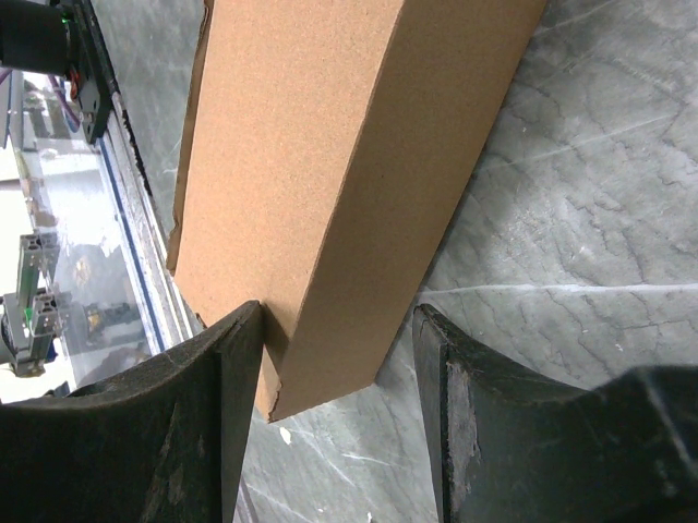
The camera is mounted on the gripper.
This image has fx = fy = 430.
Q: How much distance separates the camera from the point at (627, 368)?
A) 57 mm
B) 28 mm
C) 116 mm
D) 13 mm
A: C)
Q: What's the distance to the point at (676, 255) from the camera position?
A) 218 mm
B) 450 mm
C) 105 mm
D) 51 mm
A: C)
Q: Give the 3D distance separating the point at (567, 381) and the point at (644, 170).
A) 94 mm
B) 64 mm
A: B)
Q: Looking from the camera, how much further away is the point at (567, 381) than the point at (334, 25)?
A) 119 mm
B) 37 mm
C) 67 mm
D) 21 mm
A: D)
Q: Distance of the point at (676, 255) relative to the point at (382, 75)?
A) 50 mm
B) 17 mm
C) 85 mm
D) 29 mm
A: C)
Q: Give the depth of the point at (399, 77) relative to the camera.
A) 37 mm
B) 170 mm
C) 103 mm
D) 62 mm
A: C)
